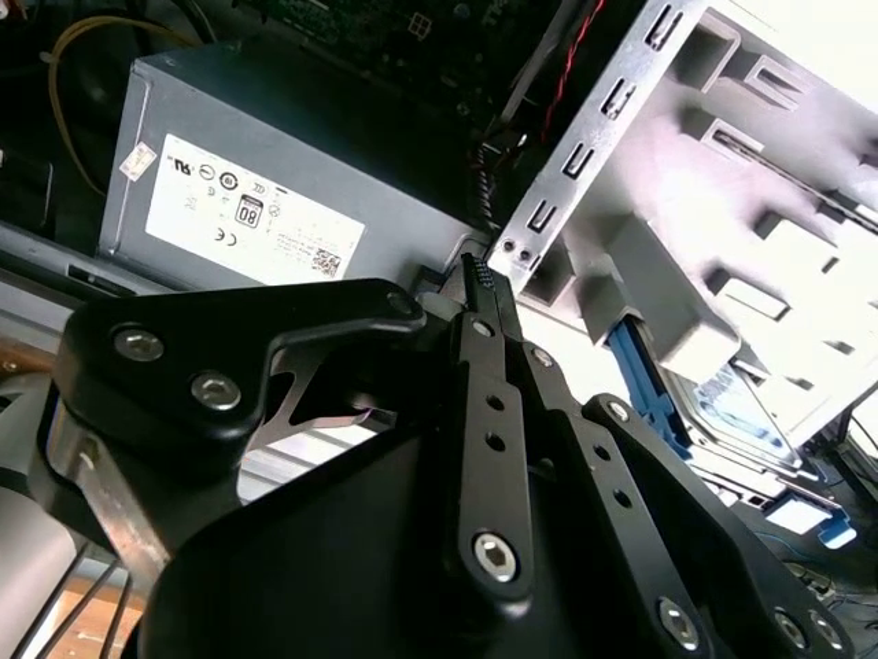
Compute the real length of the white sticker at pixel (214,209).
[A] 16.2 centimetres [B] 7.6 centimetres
B
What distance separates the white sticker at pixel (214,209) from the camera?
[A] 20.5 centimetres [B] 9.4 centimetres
A
